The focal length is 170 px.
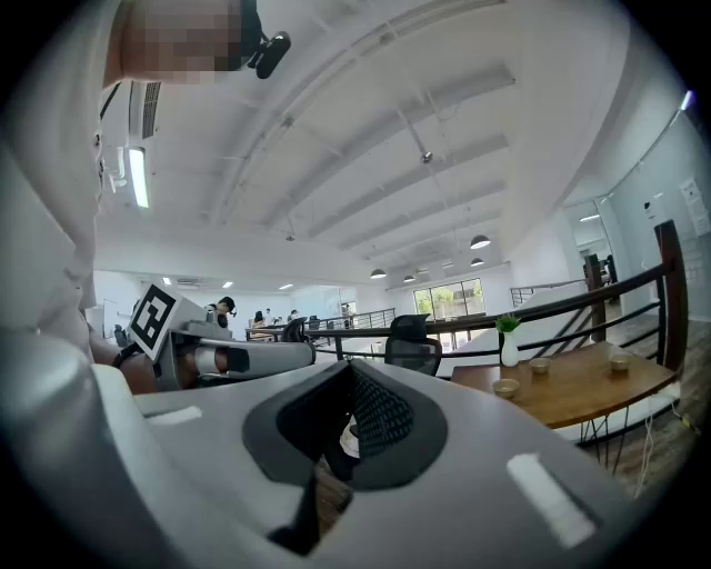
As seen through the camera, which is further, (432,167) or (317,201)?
(317,201)

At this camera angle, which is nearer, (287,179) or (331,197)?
(287,179)

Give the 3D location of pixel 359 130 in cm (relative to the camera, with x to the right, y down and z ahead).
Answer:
(13.0, -223.1, 210.0)

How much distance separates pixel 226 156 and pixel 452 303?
8047 mm

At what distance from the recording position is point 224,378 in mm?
116

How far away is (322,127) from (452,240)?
19.073 ft

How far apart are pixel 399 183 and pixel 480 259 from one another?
4574mm

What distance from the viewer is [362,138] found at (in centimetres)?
224.5

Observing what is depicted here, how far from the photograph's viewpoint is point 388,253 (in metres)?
6.157

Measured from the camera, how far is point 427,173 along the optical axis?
3045 millimetres

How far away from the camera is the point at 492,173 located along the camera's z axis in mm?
2936

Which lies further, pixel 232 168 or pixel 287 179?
pixel 287 179

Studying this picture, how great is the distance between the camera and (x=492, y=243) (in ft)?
18.428

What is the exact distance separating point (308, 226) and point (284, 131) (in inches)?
123.60

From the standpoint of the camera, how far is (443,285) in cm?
644.9

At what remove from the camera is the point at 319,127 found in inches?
76.45

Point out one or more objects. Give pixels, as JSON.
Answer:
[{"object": "tabletop", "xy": [588, 390]}]

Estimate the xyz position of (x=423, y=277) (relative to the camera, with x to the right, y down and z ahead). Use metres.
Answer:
(3.002, 0.054, 6.591)
